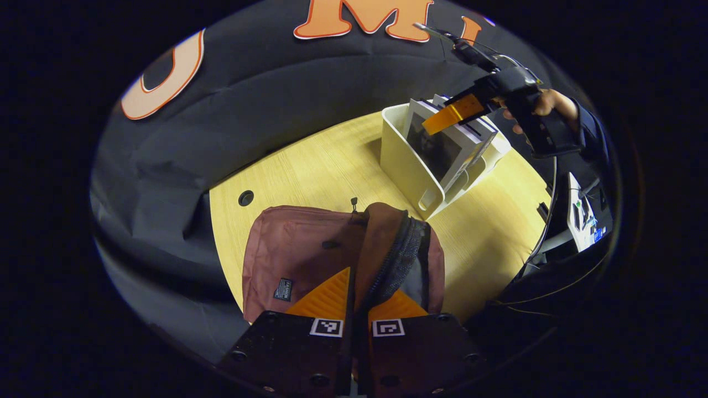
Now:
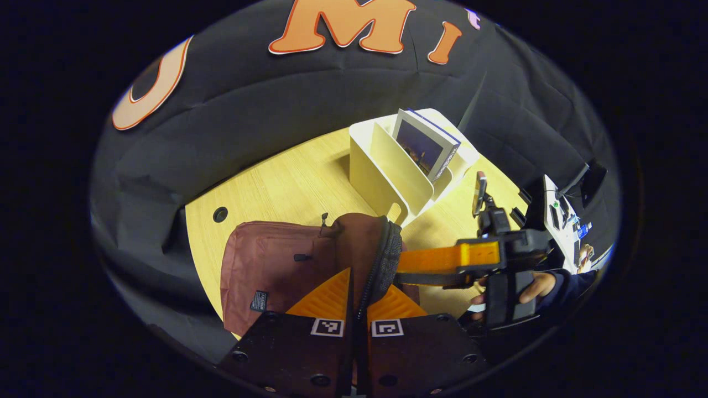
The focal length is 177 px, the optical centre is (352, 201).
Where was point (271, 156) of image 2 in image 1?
[298, 140]
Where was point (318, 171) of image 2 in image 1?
[348, 154]
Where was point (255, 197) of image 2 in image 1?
[283, 181]
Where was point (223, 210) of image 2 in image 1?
[249, 193]
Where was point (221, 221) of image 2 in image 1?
[247, 205]
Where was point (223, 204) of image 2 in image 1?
[249, 187]
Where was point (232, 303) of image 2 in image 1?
[253, 292]
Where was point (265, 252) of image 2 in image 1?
[292, 239]
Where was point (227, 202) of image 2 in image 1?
[253, 185]
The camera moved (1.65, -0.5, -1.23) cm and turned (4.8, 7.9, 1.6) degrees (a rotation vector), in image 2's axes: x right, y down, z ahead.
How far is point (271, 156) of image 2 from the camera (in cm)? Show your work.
Same point in image 1: (298, 140)
Lens distortion: too large to triangulate
Depth by eye ≈ 51.9 cm
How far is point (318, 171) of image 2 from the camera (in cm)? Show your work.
Same point in image 1: (348, 154)
Lens distortion: too large to triangulate
Depth by eye ≈ 51.0 cm
